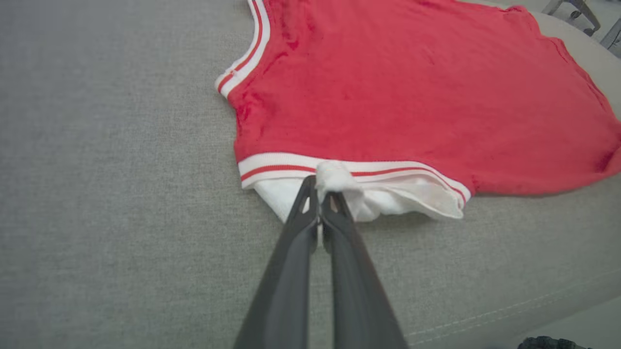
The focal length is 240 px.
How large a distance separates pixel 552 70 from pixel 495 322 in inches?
13.12

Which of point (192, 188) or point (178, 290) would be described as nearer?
point (178, 290)

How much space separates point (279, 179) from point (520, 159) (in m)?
0.210

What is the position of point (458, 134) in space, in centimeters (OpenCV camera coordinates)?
(12.7, -2.7, 20.0)

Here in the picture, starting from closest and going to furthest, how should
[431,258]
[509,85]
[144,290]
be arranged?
[144,290] < [431,258] < [509,85]

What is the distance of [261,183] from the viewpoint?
0.147 m

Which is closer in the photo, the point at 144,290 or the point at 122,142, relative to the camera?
the point at 144,290

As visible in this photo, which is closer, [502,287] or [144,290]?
[144,290]

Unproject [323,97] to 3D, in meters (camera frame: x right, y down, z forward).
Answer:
(0.011, -0.056, 0.192)

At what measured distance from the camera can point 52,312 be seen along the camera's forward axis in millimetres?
113

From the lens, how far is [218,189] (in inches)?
5.95

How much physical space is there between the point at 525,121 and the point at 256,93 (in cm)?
25.5

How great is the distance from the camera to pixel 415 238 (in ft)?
0.515

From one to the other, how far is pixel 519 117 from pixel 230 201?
0.908 feet

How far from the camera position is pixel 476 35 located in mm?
299

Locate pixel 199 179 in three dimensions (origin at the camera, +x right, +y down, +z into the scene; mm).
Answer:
(-71, 8, 152)

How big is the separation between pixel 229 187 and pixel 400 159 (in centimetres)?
12.3

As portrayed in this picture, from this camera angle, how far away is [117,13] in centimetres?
22.2

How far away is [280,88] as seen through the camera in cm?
18.8

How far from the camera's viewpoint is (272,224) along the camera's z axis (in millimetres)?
147

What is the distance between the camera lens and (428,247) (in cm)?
15.6

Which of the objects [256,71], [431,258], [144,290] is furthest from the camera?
[256,71]

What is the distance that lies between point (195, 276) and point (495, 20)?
479mm
